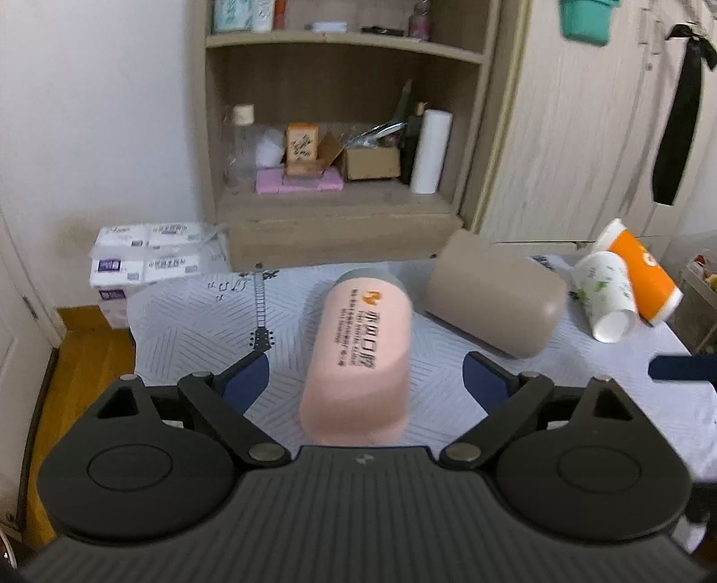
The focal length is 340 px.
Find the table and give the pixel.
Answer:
(188, 314)

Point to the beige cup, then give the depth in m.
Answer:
[493, 292], 0.233 m

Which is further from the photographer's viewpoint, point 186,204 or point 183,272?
point 186,204

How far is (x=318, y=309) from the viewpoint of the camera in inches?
10.94

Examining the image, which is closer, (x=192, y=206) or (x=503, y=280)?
(x=503, y=280)

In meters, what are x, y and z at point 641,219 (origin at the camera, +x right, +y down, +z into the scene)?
(0.867, -0.174, 0.758)

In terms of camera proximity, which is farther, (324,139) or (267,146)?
(324,139)

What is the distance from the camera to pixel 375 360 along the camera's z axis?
6.73 inches

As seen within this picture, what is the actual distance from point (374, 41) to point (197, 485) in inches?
22.23

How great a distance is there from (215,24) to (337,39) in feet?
0.635

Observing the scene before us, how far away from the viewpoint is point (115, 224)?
80.3 cm

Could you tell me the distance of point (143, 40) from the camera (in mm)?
527

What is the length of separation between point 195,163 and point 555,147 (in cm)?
85.5

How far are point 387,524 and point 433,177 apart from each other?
69.5cm

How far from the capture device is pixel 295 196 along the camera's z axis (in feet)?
2.050

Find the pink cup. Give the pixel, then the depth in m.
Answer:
(359, 354), 0.173 m

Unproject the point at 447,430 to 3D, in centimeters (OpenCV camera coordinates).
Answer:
(5.7, 10.4, 20.1)

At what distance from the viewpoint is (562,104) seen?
485 mm

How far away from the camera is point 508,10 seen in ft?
1.295

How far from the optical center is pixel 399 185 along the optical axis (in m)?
0.706
